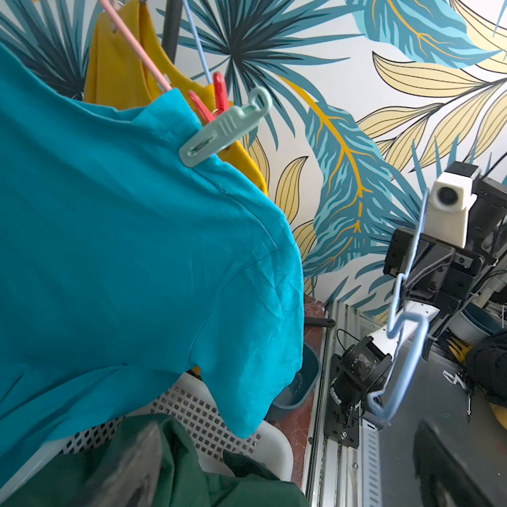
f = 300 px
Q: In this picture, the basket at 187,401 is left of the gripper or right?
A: left
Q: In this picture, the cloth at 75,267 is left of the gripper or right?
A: left
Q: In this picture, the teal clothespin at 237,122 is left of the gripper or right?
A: left
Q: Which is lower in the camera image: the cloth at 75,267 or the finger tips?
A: the finger tips
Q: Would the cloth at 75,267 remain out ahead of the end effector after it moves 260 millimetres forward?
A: nope
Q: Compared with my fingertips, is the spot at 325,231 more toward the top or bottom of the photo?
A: top
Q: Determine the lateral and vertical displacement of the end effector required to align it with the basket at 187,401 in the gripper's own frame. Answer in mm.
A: left: 144; down: 270
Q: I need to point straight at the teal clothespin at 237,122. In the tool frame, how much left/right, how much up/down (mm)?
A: left: 29; up: 79
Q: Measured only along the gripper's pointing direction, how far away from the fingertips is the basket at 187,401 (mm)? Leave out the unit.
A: 234
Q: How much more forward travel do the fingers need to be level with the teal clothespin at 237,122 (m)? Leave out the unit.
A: 0.122
